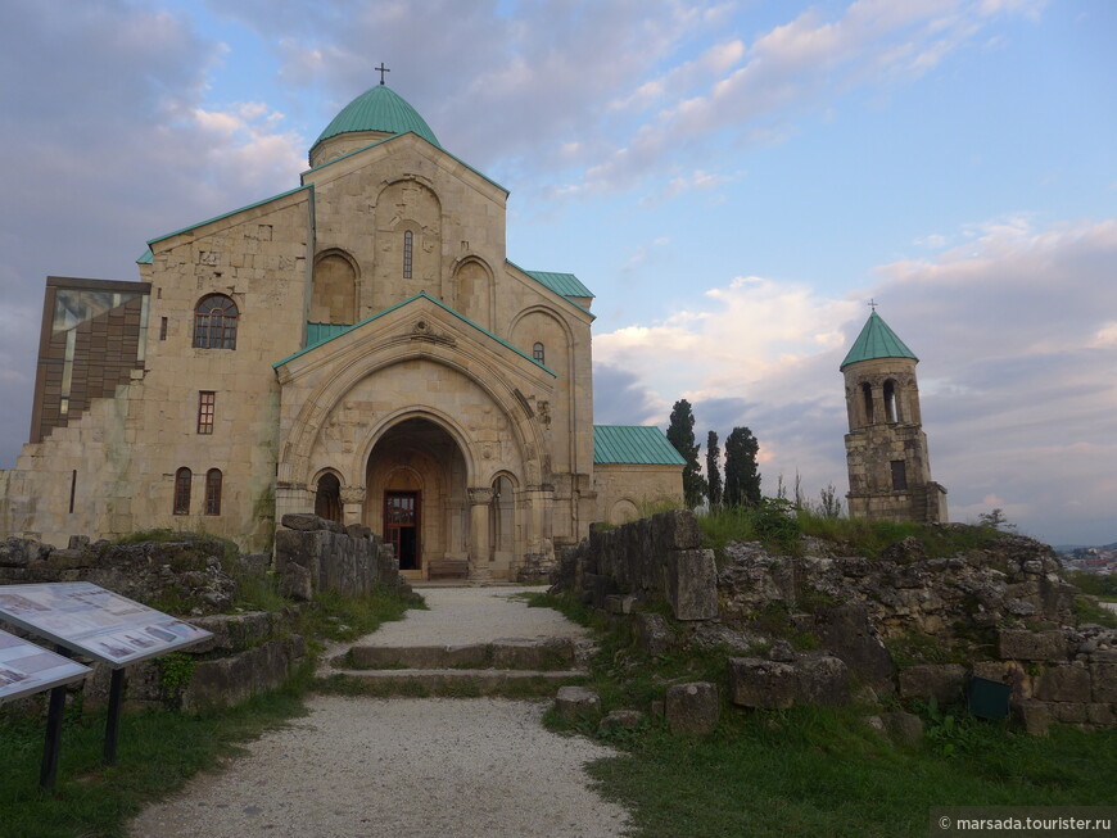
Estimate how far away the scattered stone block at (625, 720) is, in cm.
597.7
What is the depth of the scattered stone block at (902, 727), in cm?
601.2
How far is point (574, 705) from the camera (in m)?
6.39
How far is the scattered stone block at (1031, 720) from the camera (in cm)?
604.7
